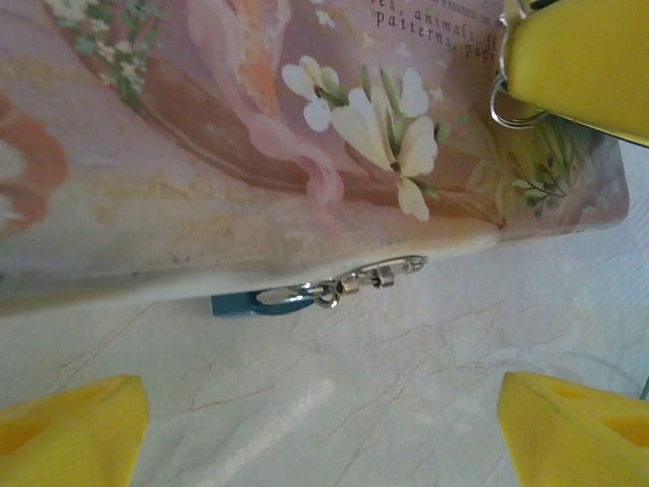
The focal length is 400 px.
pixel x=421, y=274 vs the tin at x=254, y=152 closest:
tin at x=254, y=152
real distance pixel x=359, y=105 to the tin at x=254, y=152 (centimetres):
2.5
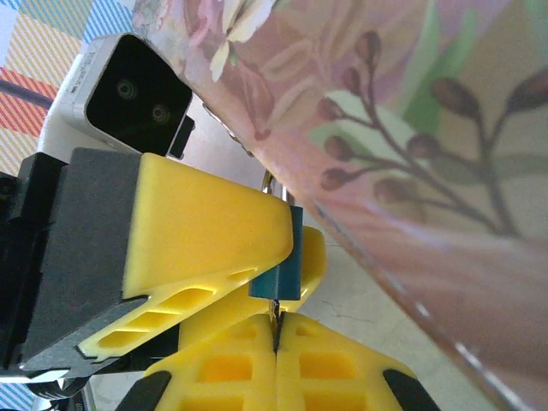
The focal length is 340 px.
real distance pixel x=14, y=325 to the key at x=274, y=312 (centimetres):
7.2
